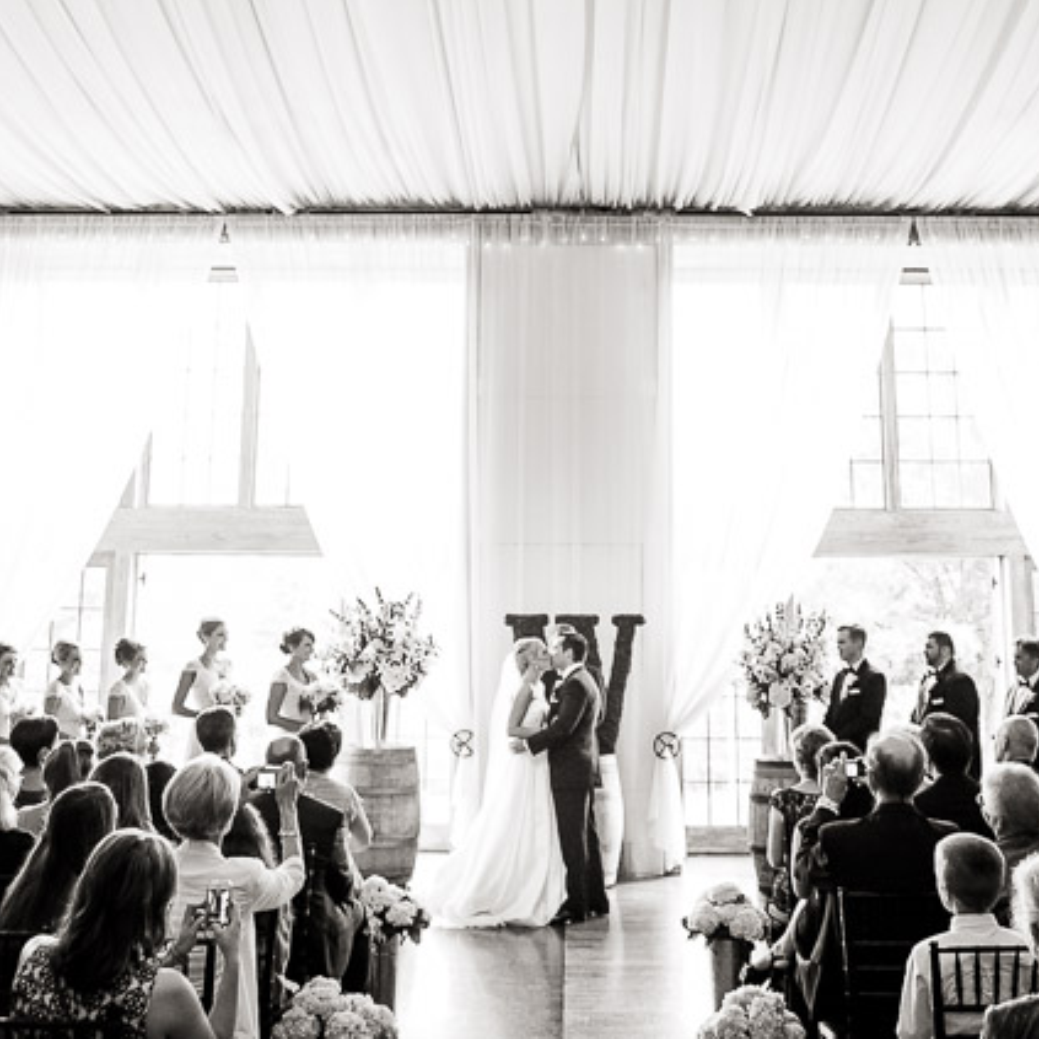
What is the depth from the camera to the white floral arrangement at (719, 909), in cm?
411.3
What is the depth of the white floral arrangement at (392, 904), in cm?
431.6
